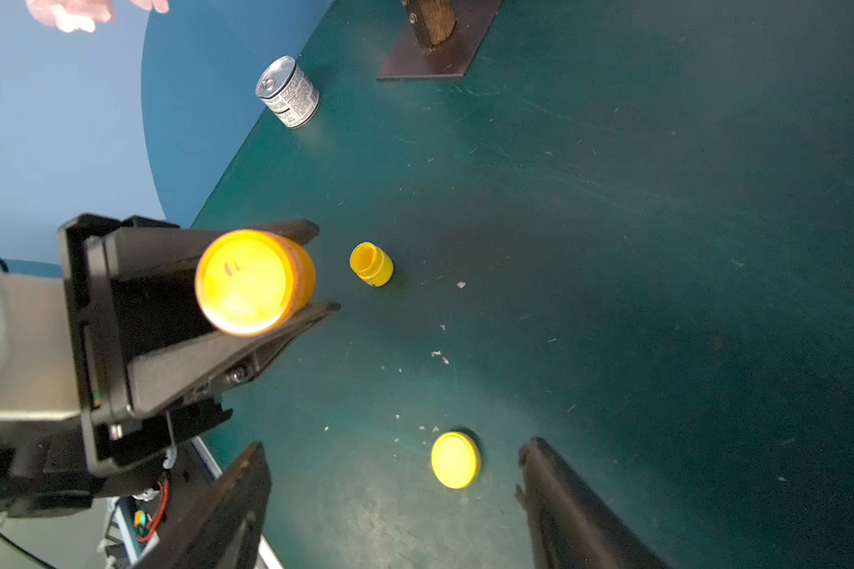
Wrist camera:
How far forward until the jaws are level with the small yellow paint jar seen at 372,264? I need it in centimeters. -> 22.8 cm
How far forward until the jaws are level with the yellow lid seen at 454,451? I need it in centimeters. -> 10.6 cm
